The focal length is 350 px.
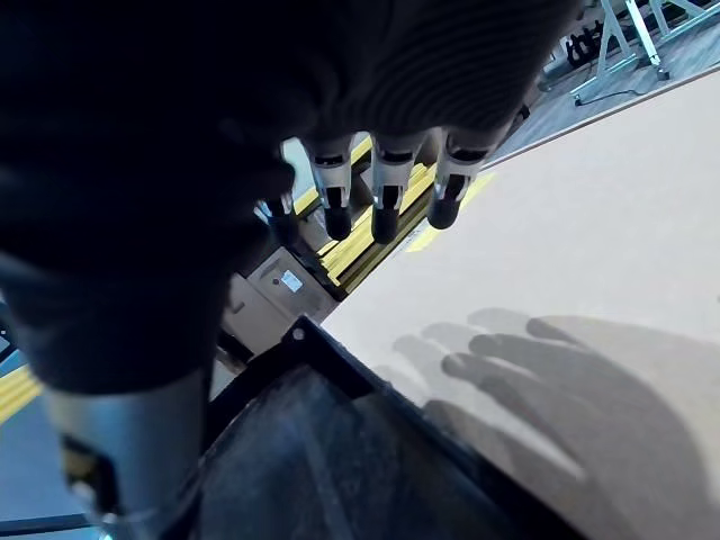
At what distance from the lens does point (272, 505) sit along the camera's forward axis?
0.11 meters

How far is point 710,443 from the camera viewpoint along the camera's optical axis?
77 mm

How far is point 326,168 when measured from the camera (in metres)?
0.14

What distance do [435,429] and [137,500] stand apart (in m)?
0.08

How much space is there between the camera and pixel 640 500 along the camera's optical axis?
0.255 feet

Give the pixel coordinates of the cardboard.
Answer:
(586, 225)

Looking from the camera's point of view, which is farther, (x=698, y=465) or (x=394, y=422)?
(x=394, y=422)

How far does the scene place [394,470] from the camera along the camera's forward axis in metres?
0.10

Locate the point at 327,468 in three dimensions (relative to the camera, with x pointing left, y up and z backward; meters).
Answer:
(0.005, -0.055, -0.109)

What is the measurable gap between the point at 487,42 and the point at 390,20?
2.1 centimetres

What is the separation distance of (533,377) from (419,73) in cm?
10.3

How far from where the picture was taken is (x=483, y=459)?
9.2 centimetres

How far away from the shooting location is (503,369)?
136 mm

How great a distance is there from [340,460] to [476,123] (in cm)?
10.2

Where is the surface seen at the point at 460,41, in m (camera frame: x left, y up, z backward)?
(-0.022, 0.047, -0.068)

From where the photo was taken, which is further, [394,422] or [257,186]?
[394,422]

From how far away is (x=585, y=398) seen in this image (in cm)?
10.5
